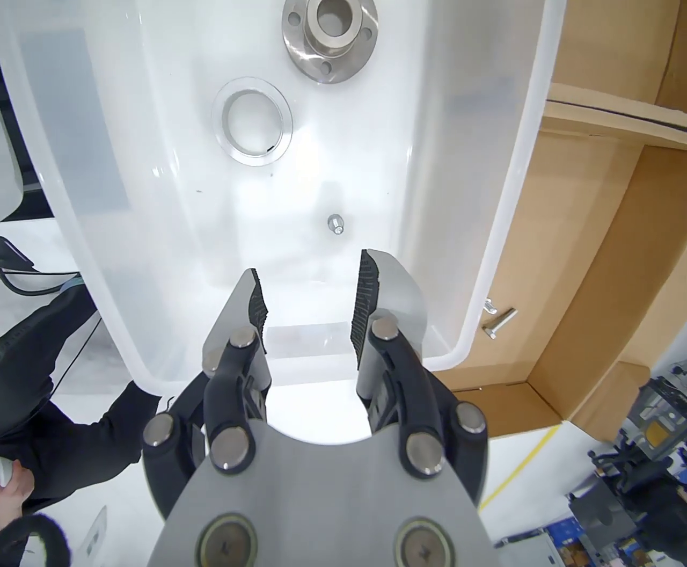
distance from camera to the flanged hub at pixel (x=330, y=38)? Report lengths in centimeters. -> Roughly 13 centimeters
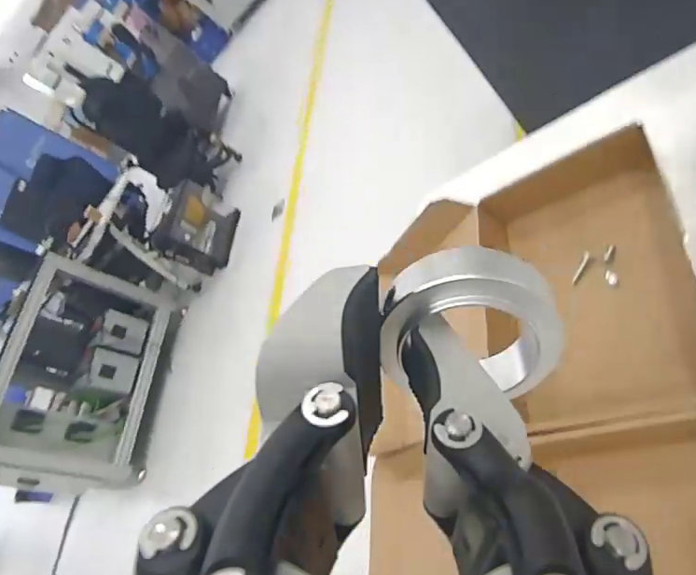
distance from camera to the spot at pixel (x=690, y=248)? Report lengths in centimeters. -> Roughly 41 centimeters
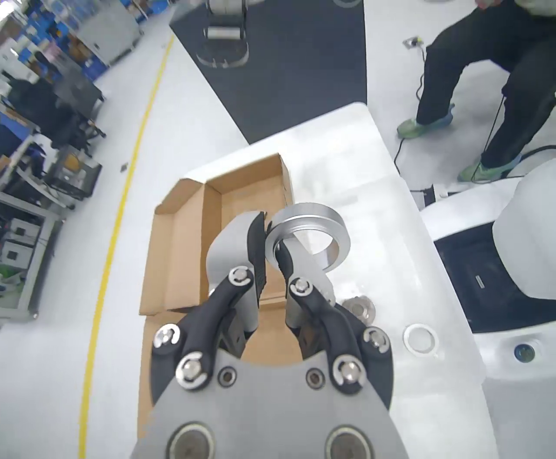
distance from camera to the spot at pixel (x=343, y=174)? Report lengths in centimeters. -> Roughly 48 centimeters
